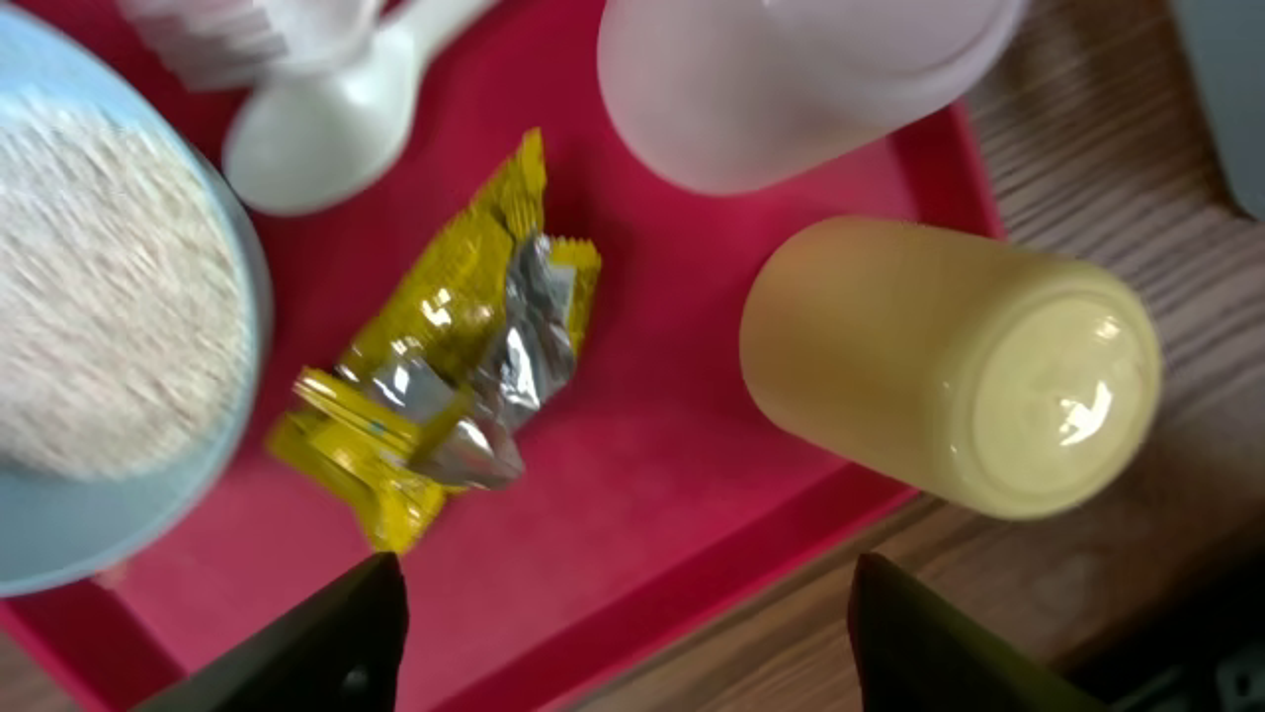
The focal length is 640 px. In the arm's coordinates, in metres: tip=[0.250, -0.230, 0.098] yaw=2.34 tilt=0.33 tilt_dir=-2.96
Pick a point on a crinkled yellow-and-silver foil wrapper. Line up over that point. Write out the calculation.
Crinkled yellow-and-silver foil wrapper: at (437, 422)
Going straight down, the gripper lands at: (565, 405)
Gap right in the picture ≈ -0.033 m
Gap up in the picture ≈ 0.011 m (measured in the arm's xy plane; from this camera angle, the point appears below the landing spot)
Picture right, in the arm's axes = (cos(yaw), sin(yaw)) = (cos(2.34), sin(2.34)) = (-0.696, 0.718)
Picture up, in the arm's axes = (-sin(yaw), cos(yaw)) = (-0.718, -0.696)
Move = gap right × picture right + gap up × picture up = -0.033 × (-0.696, 0.718) + 0.011 × (-0.718, -0.696) = (0.015, -0.031) m
New position = tip + move = (0.250, -0.230) + (0.015, -0.031) = (0.265, -0.261) m
Distance to move = √(0.015² + (-0.031)²) = 0.034 m
Lined up to begin with (within 0.02 m)? 0.034 ≥ 0.02, so no
